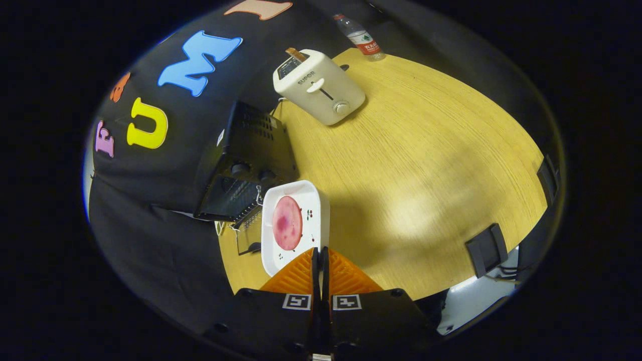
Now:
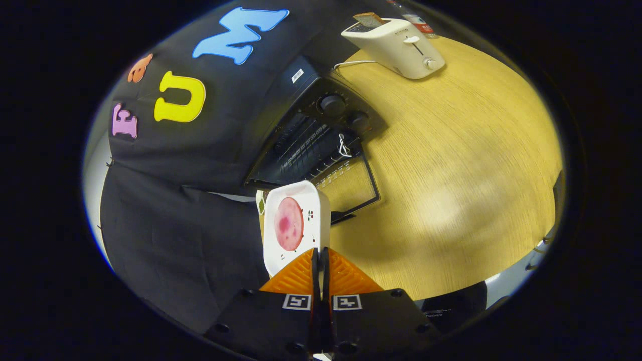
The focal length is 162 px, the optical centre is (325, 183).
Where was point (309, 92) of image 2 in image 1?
[221, 161]
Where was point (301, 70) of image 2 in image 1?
[223, 132]
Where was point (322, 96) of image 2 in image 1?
[231, 165]
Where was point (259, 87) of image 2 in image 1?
[211, 121]
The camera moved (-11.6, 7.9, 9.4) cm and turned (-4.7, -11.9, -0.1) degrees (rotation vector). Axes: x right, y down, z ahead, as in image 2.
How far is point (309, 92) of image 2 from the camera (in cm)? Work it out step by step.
Match in image 1: (221, 161)
Lens distortion: too large to triangulate
Estimated depth: about 18.8 cm
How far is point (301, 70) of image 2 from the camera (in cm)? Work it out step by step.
Match in image 1: (223, 132)
Lens distortion: too large to triangulate
Estimated depth: about 22.1 cm
